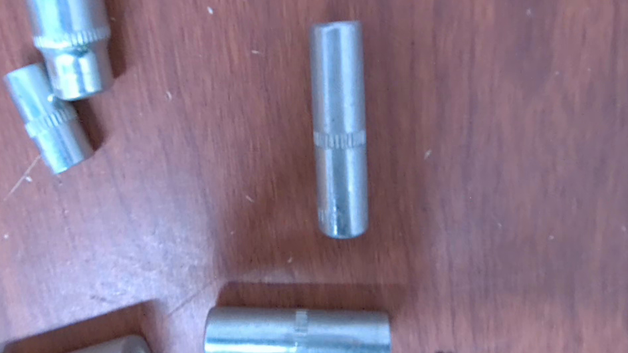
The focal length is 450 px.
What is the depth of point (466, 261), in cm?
11.2
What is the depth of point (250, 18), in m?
0.102
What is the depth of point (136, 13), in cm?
10.3
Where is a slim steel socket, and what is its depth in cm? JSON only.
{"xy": [298, 336], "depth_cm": 10.9}
